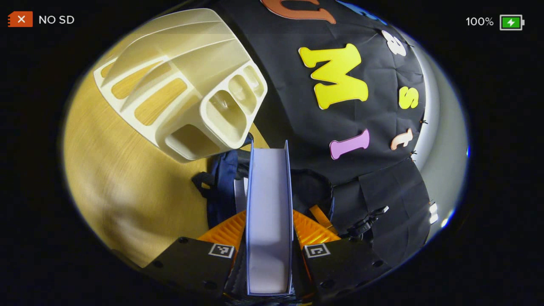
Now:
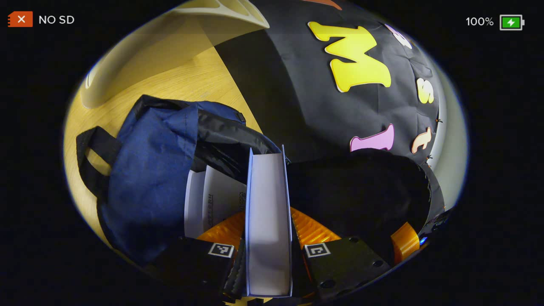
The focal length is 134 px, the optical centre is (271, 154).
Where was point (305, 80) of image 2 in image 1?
[293, 104]
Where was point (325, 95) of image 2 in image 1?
[309, 112]
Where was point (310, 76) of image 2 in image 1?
[297, 101]
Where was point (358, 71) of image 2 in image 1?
[338, 91]
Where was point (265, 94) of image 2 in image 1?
[265, 114]
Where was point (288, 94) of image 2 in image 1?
[281, 114]
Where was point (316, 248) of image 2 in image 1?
on the gripper
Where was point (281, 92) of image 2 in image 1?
[276, 113]
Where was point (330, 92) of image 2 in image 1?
[313, 110]
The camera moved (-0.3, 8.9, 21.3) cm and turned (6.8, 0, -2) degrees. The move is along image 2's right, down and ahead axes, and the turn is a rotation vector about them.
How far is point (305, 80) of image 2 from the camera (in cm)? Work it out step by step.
Match in image 1: (293, 104)
Lens distortion: too large to triangulate
Depth ≈ 36.3 cm
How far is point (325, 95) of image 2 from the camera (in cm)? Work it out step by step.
Match in image 1: (309, 112)
Lens distortion: too large to triangulate
Depth ≈ 39.7 cm
